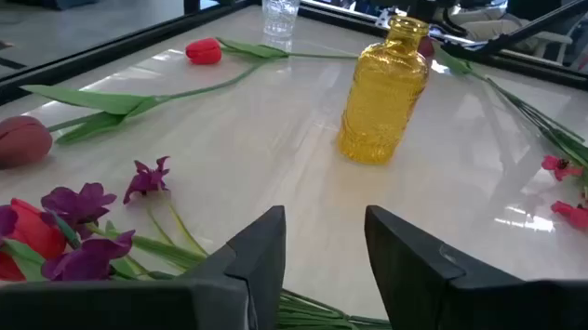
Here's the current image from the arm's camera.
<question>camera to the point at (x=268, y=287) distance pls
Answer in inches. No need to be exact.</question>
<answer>3 in, roughly.</answer>
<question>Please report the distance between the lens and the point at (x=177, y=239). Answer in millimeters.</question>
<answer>209 mm.</answer>
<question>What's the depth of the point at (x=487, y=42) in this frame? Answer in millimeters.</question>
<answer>I'd say 615 mm.</answer>
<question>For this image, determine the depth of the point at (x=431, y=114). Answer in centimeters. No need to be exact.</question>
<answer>Somewhere near 41 cm.</answer>
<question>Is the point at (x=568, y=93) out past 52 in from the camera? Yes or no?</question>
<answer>no</answer>
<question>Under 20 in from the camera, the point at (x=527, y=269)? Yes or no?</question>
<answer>yes</answer>
